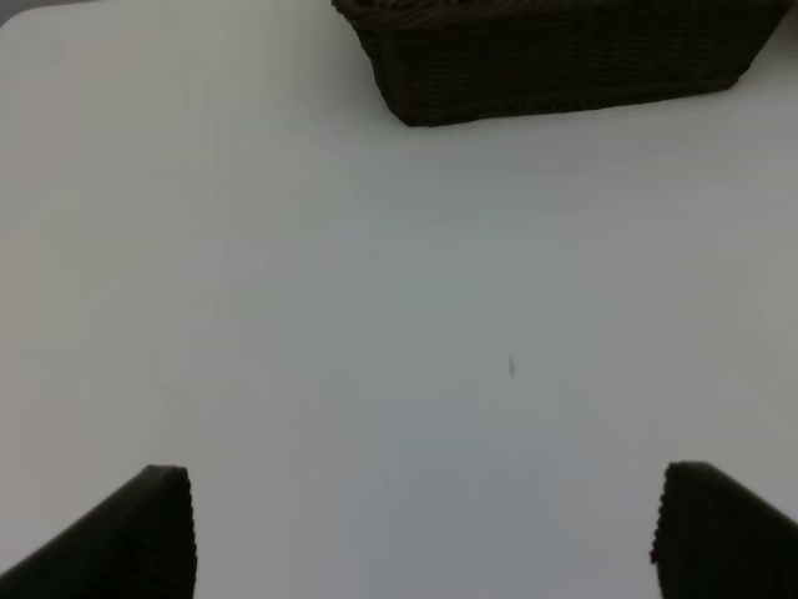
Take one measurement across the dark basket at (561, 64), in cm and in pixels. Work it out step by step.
Real size ≈ 24.2 cm
Opposite edges: (370, 63), (751, 63)
Size in the image = 751 − 370 = 381 px
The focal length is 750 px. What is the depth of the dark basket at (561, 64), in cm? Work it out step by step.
Distance from the camera = focal length × real size / size in the image = 750 × 24.2 / 381 = 47.6 cm
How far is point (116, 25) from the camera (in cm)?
56.5
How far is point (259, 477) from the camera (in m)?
0.363
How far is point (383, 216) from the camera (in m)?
0.455
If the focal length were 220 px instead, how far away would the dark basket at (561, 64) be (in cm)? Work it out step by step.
Distance from the camera = focal length × real size / size in the image = 220 × 24.2 / 381 = 14.0 cm
